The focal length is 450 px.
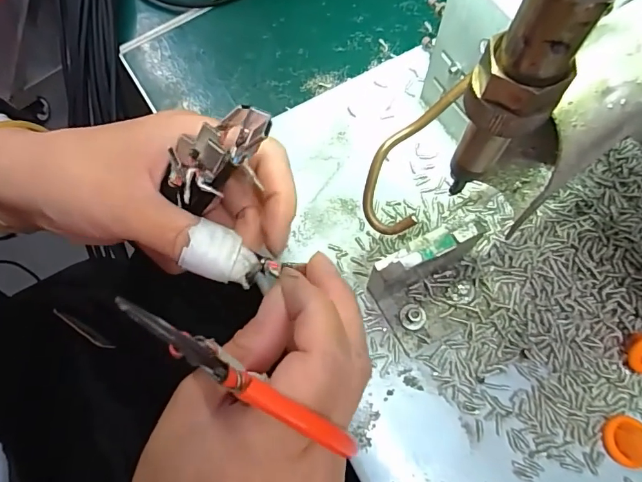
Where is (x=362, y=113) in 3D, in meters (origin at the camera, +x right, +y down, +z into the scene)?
(0.024, -0.075, 0.266)

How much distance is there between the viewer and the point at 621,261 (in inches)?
9.05

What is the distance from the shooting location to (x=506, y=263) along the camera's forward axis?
0.230m

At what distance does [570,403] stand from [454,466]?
6.0 cm

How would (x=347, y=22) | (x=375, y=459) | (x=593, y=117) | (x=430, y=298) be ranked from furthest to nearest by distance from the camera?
(x=347, y=22) > (x=430, y=298) > (x=375, y=459) > (x=593, y=117)

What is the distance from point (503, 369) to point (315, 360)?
0.390 feet

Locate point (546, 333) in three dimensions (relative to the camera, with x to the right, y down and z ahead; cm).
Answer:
(10.6, 4.3, 21.9)

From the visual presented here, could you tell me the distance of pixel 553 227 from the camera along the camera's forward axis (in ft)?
0.778

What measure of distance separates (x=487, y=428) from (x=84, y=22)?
359mm

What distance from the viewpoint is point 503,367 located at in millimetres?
215

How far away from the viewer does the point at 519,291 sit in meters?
0.225

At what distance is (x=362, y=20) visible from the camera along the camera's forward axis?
1.012ft

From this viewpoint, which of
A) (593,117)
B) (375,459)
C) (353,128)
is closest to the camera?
(593,117)

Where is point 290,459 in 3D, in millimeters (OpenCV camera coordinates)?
(-9, 64, 133)

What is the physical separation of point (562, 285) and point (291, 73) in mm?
202

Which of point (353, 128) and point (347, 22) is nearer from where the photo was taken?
point (353, 128)

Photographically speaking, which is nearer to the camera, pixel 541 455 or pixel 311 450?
pixel 311 450

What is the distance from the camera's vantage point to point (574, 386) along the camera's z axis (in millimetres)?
211

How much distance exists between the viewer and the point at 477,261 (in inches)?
9.08

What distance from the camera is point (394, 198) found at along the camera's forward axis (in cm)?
24.6

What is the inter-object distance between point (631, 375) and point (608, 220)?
7.5cm

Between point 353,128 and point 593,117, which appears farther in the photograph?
point 353,128

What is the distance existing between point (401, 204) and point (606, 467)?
14.7cm
